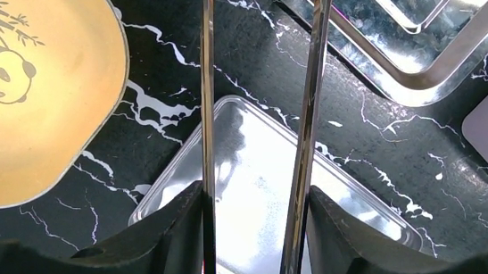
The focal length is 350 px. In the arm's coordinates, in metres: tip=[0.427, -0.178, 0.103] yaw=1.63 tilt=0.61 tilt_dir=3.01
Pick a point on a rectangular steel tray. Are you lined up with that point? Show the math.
Rectangular steel tray: at (255, 148)
Going straight down, the gripper lands at: (243, 142)
Offset right in the picture ~ 0.009 m
Offset up in the picture ~ -0.005 m
Picture right, in the arm's axes = (cos(yaw), sin(yaw)) = (cos(1.63), sin(1.63)) = (-0.059, 0.998)
Picture up, in the arm's axes = (-sin(yaw), cos(yaw)) = (-0.998, -0.059)
Move = offset right * picture right + offset up * picture up = 0.009 * (-0.059, 0.998) + (-0.005) * (-0.998, -0.059) = (0.004, 0.009) m
Target = tip + move = (0.427, -0.178) + (0.004, 0.009) = (0.431, -0.169) m
Distance to move = sqrt(0.004**2 + 0.009**2) = 0.010 m
Lined up (within 0.02 m)? 0.010 < 0.02, so yes
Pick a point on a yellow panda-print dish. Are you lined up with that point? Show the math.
Yellow panda-print dish: at (53, 59)
Going straight down, the gripper lands at: (243, 142)
Offset right in the picture ~ -0.111 m
Offset up in the picture ~ 0.053 m
Picture right, in the arm's axes = (cos(yaw), sin(yaw)) = (cos(1.63), sin(1.63)) = (-0.059, 0.998)
Picture up, in the arm's axes = (-sin(yaw), cos(yaw)) = (-0.998, -0.059)
Move = offset right * picture right + offset up * picture up = -0.111 * (-0.059, 0.998) + 0.053 * (-0.998, -0.059) = (-0.046, -0.114) m
Target = tip + move = (0.427, -0.178) + (-0.046, -0.114) = (0.381, -0.292) m
Distance to move = sqrt((-0.046)**2 + (-0.114)**2) = 0.123 m
Lined up (within 0.02 m)? 0.123 >= 0.02, so no
